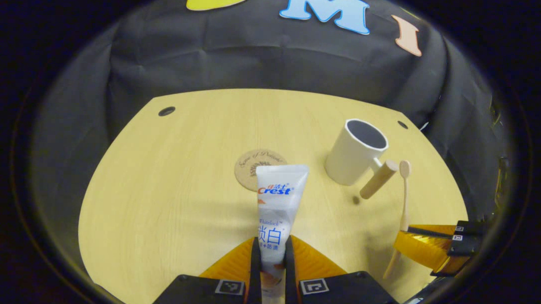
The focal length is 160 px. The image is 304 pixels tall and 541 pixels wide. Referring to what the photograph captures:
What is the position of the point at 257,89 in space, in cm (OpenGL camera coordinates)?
(-5.0, 27.9, -58.3)

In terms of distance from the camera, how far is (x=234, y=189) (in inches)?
9.62

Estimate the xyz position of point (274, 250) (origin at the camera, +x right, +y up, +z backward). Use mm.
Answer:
(3, -82, -98)

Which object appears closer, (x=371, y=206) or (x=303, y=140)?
(x=371, y=206)

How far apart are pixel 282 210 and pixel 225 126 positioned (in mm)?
327

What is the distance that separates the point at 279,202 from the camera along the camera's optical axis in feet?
0.337

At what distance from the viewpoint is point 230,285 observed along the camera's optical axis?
0.051 meters

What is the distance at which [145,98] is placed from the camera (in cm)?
63.0

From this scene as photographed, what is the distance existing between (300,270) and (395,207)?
0.926 ft

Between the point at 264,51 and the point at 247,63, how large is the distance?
0.097m

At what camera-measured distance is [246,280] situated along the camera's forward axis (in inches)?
2.36

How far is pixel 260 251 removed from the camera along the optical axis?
0.100 m

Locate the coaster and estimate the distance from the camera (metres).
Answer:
(251, 166), 0.281 metres

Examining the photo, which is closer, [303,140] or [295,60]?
[303,140]

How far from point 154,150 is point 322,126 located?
434mm

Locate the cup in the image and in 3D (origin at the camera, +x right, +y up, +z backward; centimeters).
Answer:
[353,150], at (12.3, 0.5, -21.4)

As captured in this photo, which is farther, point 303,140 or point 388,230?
point 303,140

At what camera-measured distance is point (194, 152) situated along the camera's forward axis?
30.6 cm

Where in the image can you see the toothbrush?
(405,168)

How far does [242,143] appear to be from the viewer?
337 mm
